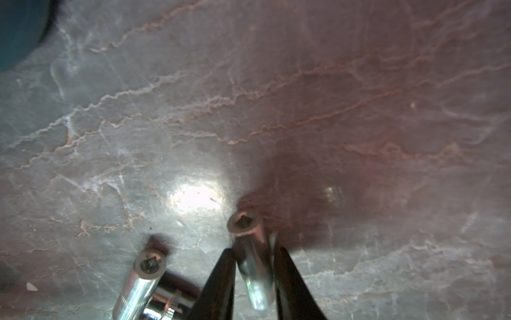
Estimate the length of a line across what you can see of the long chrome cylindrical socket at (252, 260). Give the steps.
True span: about 1.6 cm
Endpoints: (237, 265), (270, 256)
Span in the image = sqrt((270 - 237)^2 + (265 - 256)^2) = 34 px
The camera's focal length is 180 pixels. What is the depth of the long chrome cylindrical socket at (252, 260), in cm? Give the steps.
Depth = focal length * true span / span in the image = 180 * 1.6 / 34 = 8.5 cm
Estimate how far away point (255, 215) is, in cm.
8.8
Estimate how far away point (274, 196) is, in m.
0.09
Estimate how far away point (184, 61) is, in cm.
7.0
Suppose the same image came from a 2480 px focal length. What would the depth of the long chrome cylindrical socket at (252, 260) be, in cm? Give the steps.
Depth = focal length * true span / span in the image = 2480 * 1.6 / 34 = 116.7 cm
